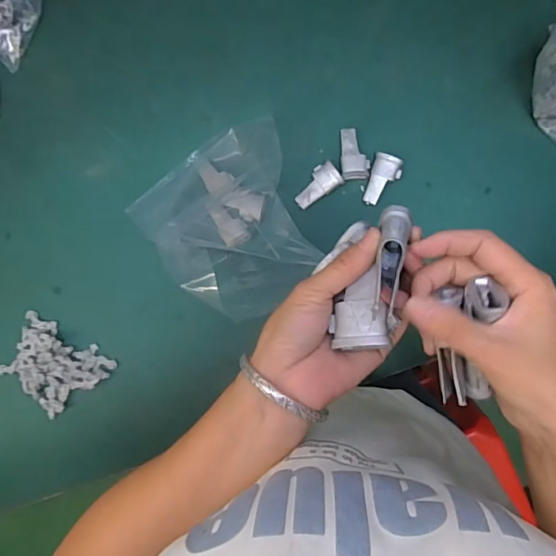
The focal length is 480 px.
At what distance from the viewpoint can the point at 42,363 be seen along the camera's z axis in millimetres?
613

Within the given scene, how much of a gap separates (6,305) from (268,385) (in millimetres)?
495

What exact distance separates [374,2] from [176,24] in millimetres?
254

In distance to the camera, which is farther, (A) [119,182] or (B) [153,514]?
(A) [119,182]

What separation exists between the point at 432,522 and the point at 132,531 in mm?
191

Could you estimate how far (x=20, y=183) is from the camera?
651 mm

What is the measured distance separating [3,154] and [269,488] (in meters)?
0.59

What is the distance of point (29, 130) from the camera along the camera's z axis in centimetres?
65.7

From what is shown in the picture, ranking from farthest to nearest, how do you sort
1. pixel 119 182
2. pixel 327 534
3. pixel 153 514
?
1. pixel 119 182
2. pixel 153 514
3. pixel 327 534

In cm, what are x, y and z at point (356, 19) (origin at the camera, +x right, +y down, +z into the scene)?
(10.8, -33.7, 62.9)

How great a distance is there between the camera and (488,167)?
1.914 feet

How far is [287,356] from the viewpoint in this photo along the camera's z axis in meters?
0.28

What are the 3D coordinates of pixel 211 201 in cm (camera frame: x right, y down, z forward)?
(-7.6, -9.4, 61.2)

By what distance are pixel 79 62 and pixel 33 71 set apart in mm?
57

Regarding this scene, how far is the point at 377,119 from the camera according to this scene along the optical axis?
0.62 meters

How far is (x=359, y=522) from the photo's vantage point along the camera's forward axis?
0.698 feet

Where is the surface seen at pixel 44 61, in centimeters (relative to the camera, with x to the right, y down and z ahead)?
(-28.3, -26.8, 65.2)

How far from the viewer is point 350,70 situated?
631 mm

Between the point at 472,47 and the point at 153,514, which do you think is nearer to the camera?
the point at 153,514

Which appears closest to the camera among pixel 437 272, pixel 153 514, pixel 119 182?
pixel 437 272

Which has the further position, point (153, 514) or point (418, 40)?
point (418, 40)

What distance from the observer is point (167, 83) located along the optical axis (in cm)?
63.6

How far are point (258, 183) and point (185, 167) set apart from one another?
9.9cm
